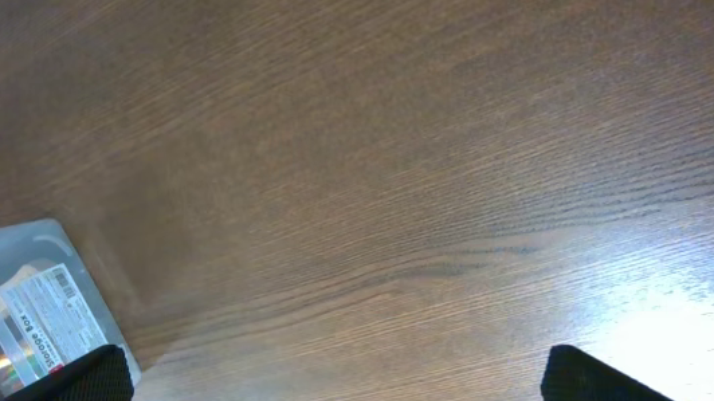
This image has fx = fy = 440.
Can you tell how far the spot at pixel <376, 93> is from the camera (centimetres)? Round it. Just the number. 30
Compute the depth difference, the spot at pixel <77, 44> minus the spot at pixel <39, 366>. (in centimetres) Round it. Just the number. 5
Give me the depth of the spot at pixel <542, 298>. (in centimetres) Round it. Just the number. 31
Where along the depth axis is the spot at pixel <699, 79>, counting from the camera (centimetres)? Round it. Just the number. 26
The spot at pixel <405, 286> — depth (centimetres)? Round it. Just the number. 32
